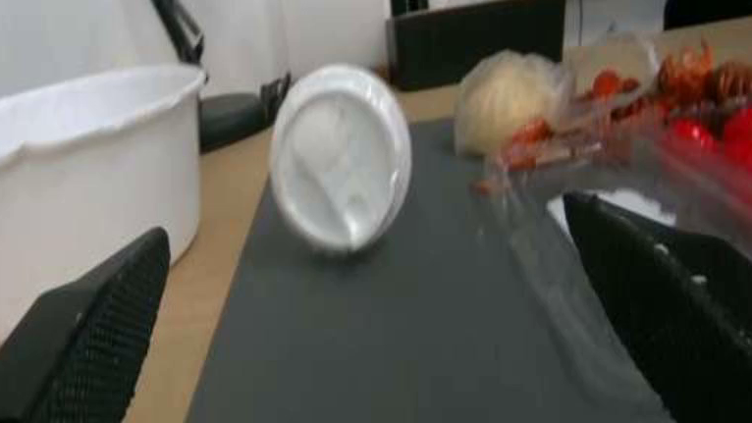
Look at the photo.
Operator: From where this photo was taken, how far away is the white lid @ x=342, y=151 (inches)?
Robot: 11.4 inches
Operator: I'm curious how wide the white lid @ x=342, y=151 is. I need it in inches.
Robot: 3.3 inches
